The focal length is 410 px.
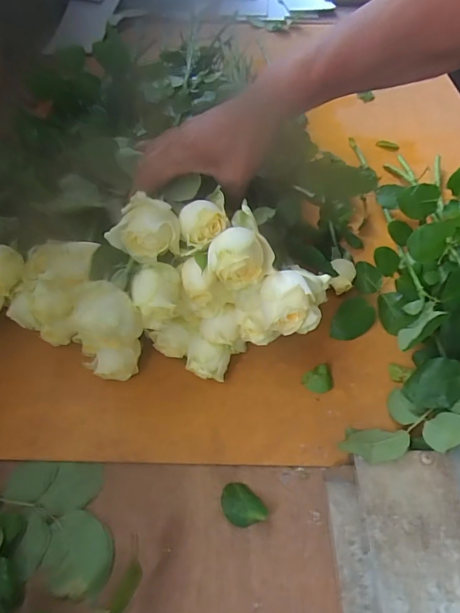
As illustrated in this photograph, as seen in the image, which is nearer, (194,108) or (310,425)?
(310,425)

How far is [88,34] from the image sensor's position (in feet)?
3.169

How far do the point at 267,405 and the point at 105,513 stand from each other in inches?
6.79

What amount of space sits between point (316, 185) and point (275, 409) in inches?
9.81

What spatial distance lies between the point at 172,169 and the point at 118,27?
0.769m

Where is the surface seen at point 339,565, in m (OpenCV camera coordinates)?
(0.084, 0.198, 0.313)

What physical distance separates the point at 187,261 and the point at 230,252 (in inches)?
1.94

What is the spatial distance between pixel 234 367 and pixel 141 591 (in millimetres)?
208

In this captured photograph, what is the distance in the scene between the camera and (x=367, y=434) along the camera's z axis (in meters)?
0.382

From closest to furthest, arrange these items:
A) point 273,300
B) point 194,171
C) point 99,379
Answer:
point 273,300
point 194,171
point 99,379

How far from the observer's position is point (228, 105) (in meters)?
0.369

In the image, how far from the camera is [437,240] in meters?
0.425

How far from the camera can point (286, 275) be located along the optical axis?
0.340 metres

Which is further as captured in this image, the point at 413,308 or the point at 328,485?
the point at 413,308

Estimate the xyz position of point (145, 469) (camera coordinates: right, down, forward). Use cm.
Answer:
(-7.7, 14.7, 37.1)

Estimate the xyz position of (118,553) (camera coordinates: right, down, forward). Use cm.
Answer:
(-9.1, 20.1, 33.4)

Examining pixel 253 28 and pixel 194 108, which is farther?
pixel 253 28

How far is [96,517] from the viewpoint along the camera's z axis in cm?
34.9

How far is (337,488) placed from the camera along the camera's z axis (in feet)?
1.137

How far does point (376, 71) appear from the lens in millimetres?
348

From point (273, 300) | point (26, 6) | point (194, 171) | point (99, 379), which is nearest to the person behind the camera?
point (273, 300)

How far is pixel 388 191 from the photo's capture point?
0.560 meters

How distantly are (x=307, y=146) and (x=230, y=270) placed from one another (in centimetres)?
19.3
